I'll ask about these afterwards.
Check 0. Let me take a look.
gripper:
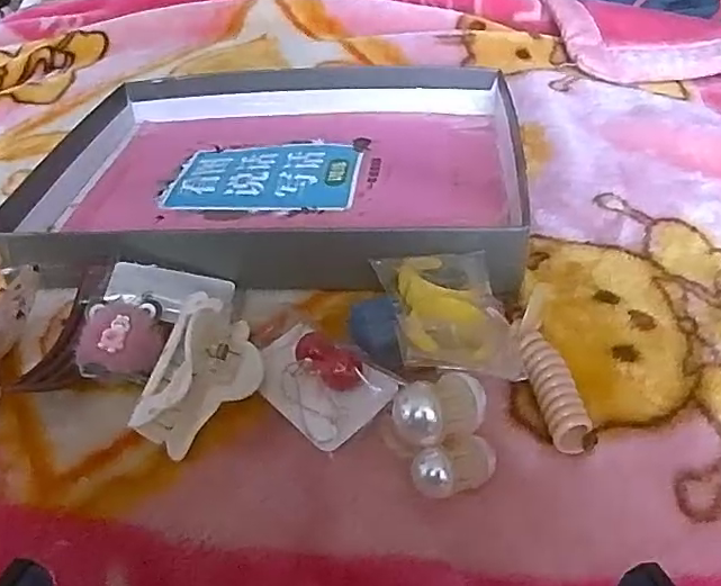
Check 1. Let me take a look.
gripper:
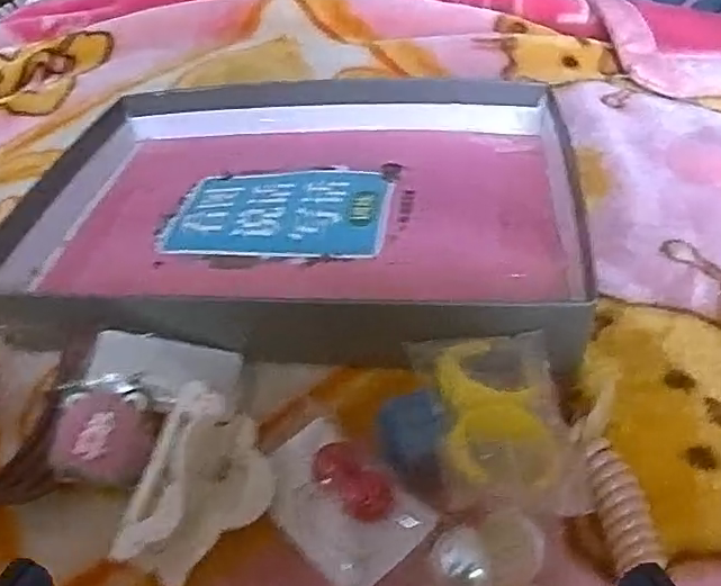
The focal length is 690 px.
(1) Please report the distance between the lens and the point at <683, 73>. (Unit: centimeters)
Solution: 48.3
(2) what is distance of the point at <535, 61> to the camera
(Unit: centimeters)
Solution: 51.9
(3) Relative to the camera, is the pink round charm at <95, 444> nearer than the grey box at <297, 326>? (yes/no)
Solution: Yes.
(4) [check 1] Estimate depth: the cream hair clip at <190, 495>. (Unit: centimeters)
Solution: 21.5
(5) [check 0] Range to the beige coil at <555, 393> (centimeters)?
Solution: 26.9
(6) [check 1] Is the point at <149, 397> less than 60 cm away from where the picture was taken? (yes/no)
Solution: Yes.
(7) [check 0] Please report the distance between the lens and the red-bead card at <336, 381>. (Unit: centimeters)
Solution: 27.3
